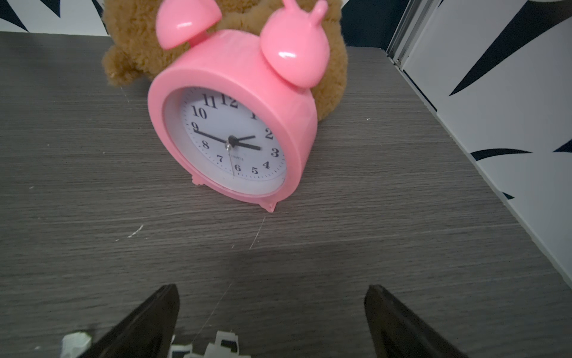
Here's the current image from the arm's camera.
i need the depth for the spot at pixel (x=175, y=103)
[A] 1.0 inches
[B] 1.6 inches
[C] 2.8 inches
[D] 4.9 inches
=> [D] 4.9 inches
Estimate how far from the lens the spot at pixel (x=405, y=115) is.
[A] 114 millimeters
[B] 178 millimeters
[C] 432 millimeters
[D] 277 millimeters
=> [D] 277 millimeters
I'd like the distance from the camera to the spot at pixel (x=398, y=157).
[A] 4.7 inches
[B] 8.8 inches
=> [B] 8.8 inches
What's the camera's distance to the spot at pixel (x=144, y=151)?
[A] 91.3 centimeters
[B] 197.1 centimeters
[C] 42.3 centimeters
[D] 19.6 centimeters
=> [D] 19.6 centimeters
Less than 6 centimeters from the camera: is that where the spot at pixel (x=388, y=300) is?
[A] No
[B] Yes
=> [A] No
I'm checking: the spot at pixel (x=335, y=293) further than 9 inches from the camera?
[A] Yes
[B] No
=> [B] No
